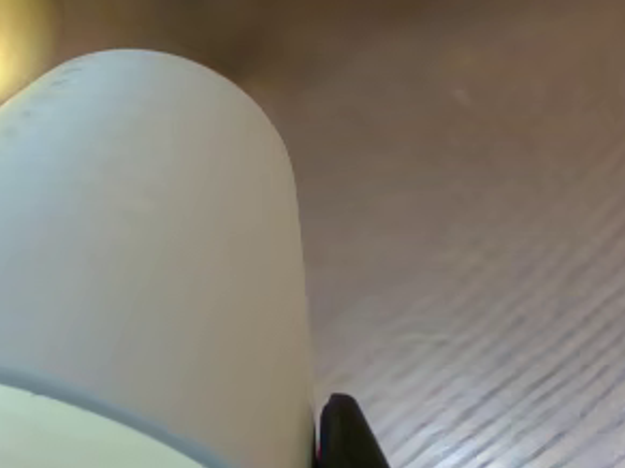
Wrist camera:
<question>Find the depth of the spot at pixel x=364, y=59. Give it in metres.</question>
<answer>The depth is 0.199 m.</answer>
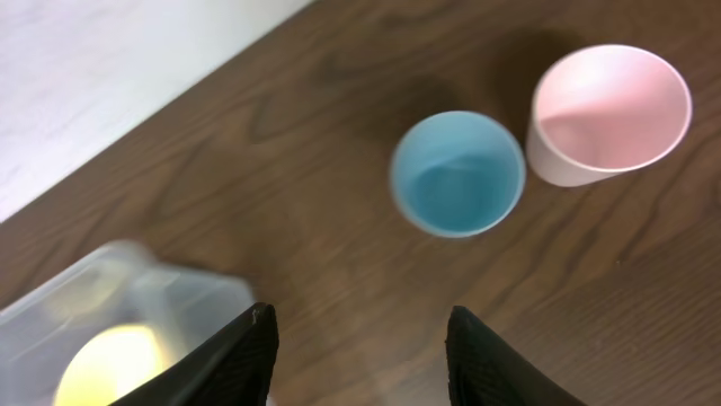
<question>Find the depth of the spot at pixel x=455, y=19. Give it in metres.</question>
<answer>The depth is 0.327 m.</answer>
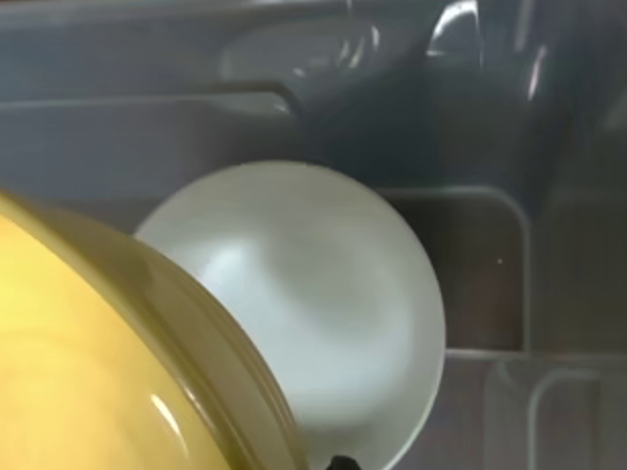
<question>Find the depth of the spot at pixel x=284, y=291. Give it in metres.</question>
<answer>The depth is 0.217 m.</answer>
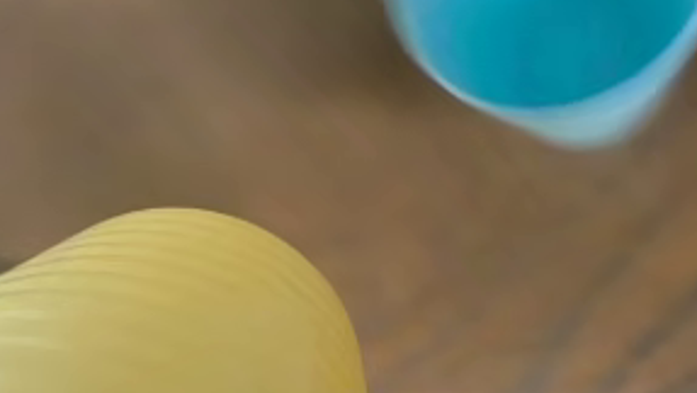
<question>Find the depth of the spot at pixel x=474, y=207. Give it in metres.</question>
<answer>The depth is 0.270 m.</answer>
